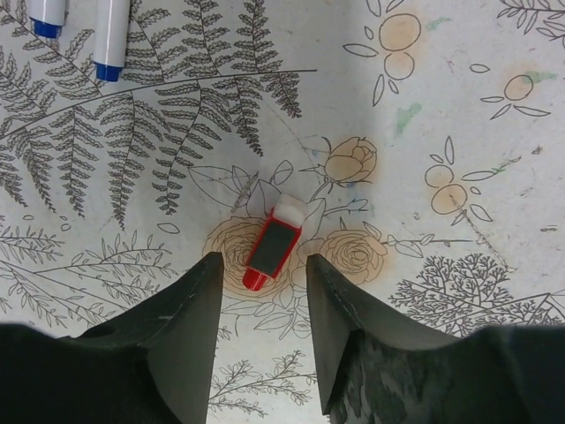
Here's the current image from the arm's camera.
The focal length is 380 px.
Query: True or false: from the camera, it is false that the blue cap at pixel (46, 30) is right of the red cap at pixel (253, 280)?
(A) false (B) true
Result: (B)
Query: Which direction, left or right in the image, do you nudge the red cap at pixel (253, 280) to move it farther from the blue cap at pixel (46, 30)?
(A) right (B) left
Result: (A)
